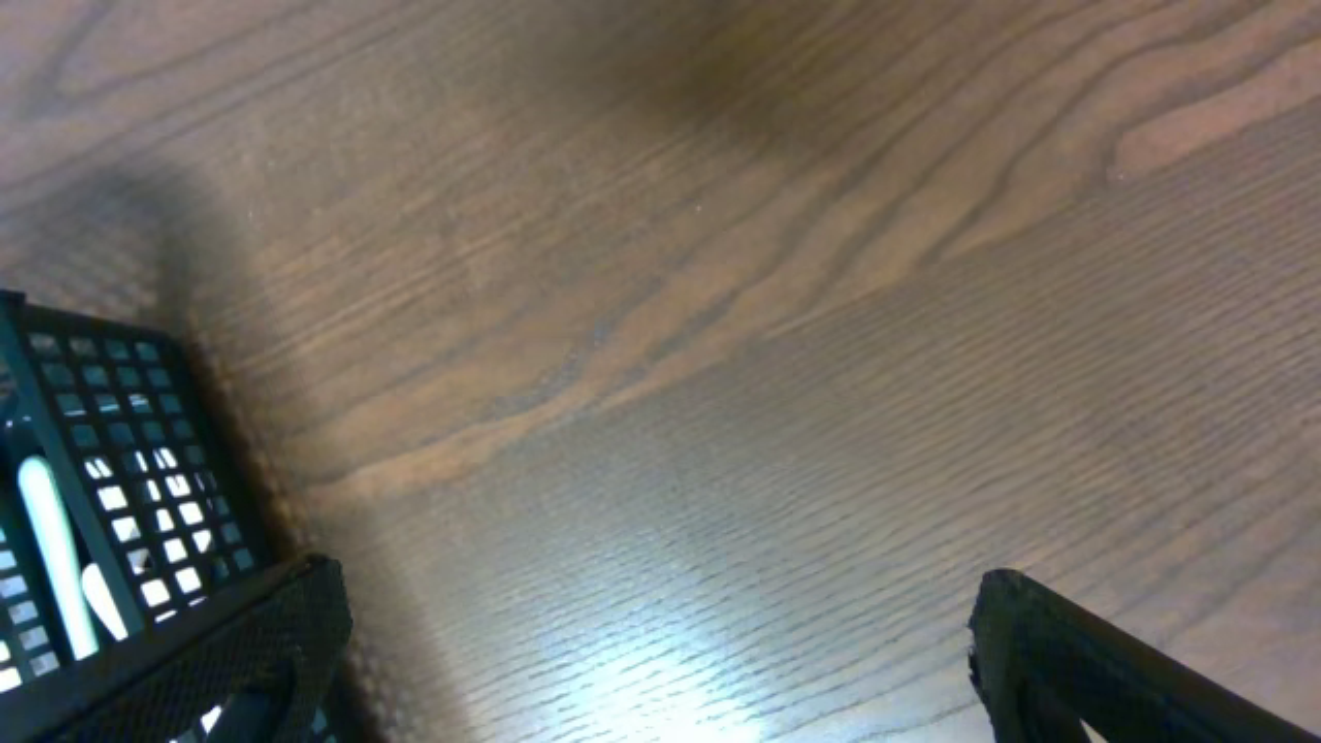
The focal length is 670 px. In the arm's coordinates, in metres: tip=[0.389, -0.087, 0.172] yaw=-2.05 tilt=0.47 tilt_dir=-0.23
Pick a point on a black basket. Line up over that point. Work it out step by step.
Black basket: at (104, 411)
Spot straight below the gripper: (711, 467)
Gap right in the image: about -0.219 m
Gap up in the image: about 0.021 m
Image right, in the arm's axes = (cos(yaw), sin(yaw)) = (cos(-2.05), sin(-2.05)) = (-0.461, -0.887)
Image up, in the arm's axes = (-sin(yaw), cos(yaw)) = (0.887, -0.461)
Move = gap right * image right + gap up * image up = -0.219 * (-0.461, -0.887) + 0.021 * (0.887, -0.461) = (0.120, 0.185) m
Target = tip + move = (0.389, -0.087) + (0.120, 0.185) = (0.509, 0.098) m
Length of the move = sqrt(0.120^2 + 0.185^2) = 0.221 m
Lined up before the move (within 0.02 m)? 0.221 >= 0.02, so no
